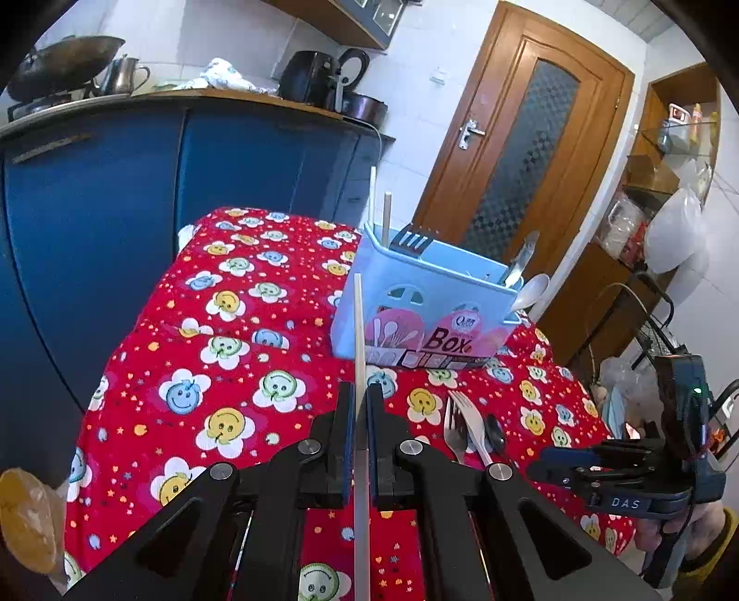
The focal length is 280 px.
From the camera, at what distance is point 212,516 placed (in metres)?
0.047

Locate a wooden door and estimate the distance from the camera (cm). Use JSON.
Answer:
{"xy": [522, 153], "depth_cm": 111.9}

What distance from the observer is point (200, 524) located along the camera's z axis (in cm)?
4.4

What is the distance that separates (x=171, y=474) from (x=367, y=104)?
149.1 cm

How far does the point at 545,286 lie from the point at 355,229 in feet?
1.134

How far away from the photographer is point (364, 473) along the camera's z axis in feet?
0.346

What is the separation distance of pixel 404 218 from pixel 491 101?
0.855m

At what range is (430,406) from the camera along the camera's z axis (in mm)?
235

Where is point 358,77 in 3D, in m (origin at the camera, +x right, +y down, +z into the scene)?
(-0.026, -1.327, 1.172)

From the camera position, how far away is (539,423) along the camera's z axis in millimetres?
255

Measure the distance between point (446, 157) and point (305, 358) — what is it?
56.72 inches

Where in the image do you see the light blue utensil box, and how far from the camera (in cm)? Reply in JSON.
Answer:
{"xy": [416, 305], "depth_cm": 22.7}

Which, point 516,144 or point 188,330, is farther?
point 516,144

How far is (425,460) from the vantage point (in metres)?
0.074

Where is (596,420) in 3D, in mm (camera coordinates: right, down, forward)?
(335, 149, 286)

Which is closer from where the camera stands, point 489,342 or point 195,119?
point 489,342

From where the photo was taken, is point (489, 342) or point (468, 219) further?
point (468, 219)

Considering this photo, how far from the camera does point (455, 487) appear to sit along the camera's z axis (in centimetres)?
6.2

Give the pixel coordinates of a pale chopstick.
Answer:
(359, 333)

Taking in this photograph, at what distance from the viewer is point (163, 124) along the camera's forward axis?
13.16 inches
